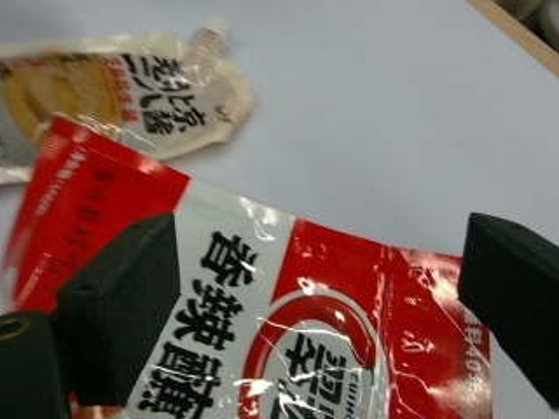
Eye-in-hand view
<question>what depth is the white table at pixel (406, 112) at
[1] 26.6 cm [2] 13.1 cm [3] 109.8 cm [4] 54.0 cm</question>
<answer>[1] 26.6 cm</answer>
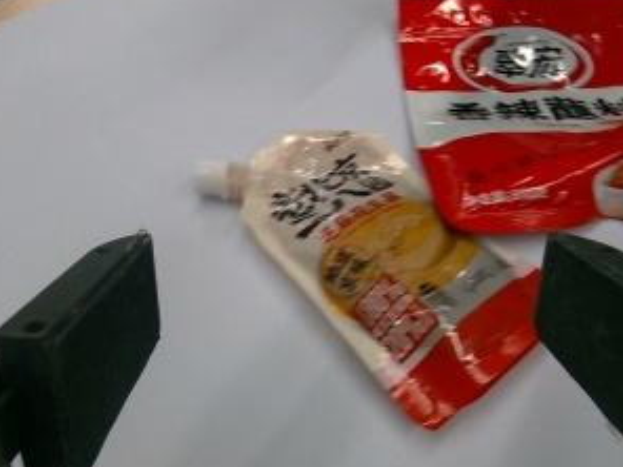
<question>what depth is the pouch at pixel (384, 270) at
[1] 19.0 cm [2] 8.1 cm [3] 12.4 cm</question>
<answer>[1] 19.0 cm</answer>
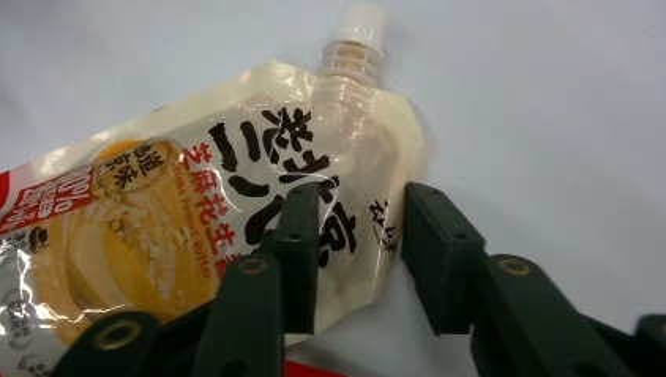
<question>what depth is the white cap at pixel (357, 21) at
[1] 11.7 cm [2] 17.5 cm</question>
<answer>[1] 11.7 cm</answer>
